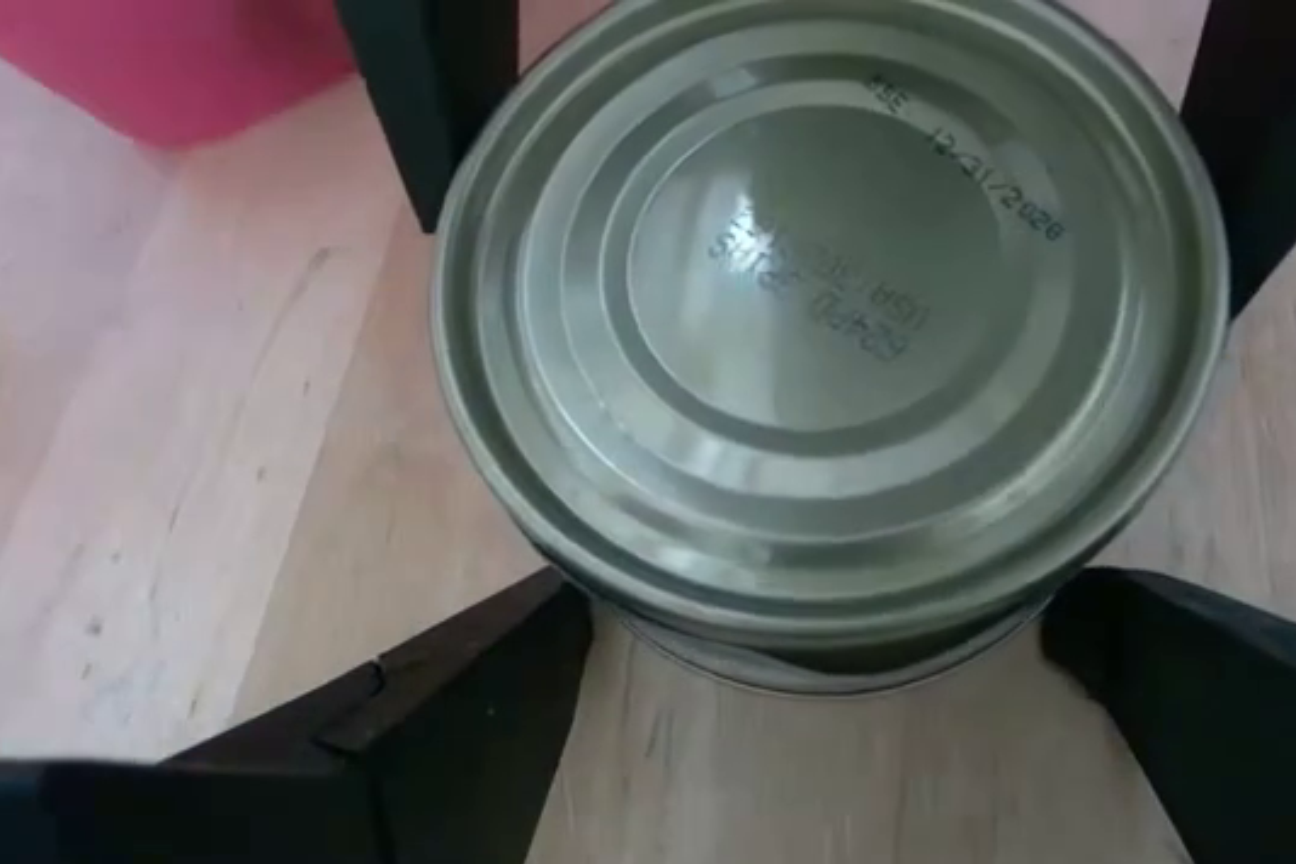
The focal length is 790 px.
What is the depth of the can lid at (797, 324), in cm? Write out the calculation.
Real span ≈ 7.9 cm
Edges: (435, 324), (1224, 324)
Span in the image = 1224 - 435 = 789 px
Depth = focal length × real span / span in the image = 790 × 7.9 / 789 = 7.9 cm
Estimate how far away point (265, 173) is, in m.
0.138
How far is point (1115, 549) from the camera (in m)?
0.104
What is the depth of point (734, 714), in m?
0.101
